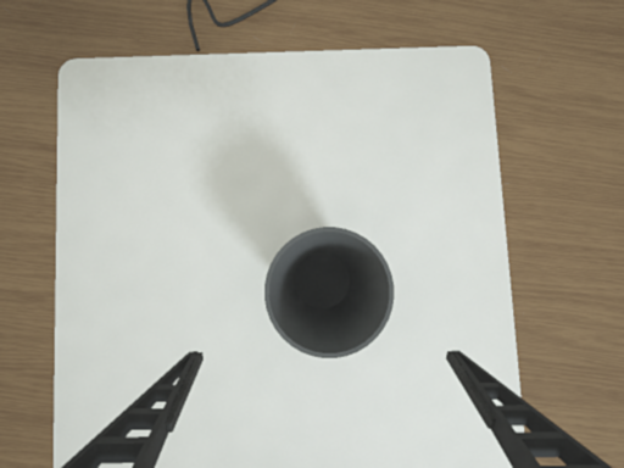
Q: distance the spot at (405, 384) and the cup at (329, 293)
Tell me briefly.
A: 10.8 cm
Q: Please tell me the depth of the spot at (438, 460) as seen from the camera. Tell me briefly.
A: It's roughly 27.7 cm from the lens.
Q: So how far away from us is the cup at (329, 293) in this picture? Tell me briefly.
A: I'd say 28.2 cm.
